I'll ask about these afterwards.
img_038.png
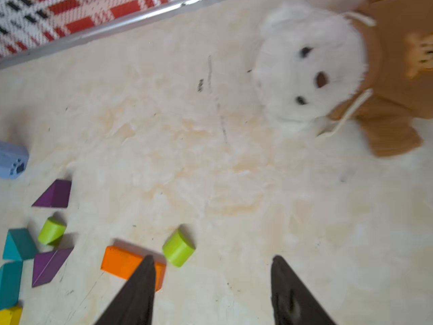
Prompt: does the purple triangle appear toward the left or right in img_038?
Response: Left.

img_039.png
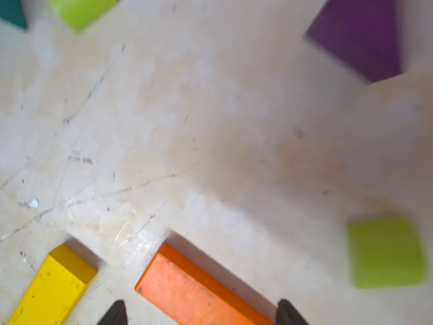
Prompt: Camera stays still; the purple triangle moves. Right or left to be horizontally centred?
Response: Left.

